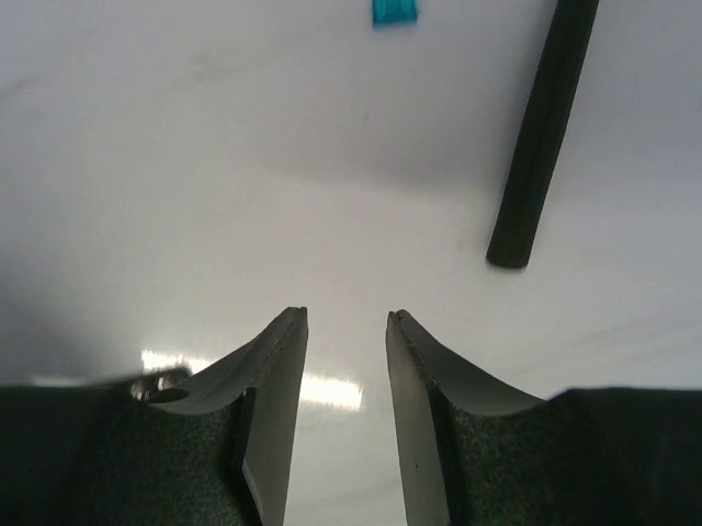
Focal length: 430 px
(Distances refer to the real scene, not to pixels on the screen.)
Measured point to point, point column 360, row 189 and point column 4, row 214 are 17.0 cm apart.
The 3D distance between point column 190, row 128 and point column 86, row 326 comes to 11.6 cm.
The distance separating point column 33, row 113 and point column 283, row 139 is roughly 11.2 cm.
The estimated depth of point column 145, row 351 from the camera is 22.5 cm.
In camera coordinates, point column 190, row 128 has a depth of 19.5 cm.
